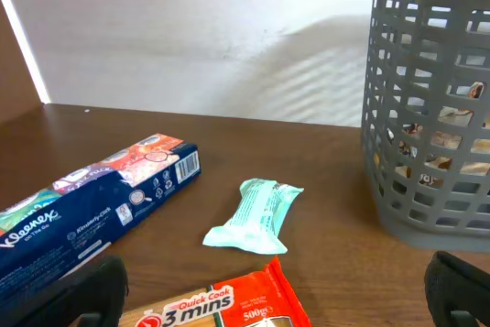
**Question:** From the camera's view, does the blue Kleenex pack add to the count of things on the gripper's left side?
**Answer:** Yes

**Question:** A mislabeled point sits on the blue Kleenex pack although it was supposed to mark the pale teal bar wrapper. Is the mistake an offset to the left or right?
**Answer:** Left

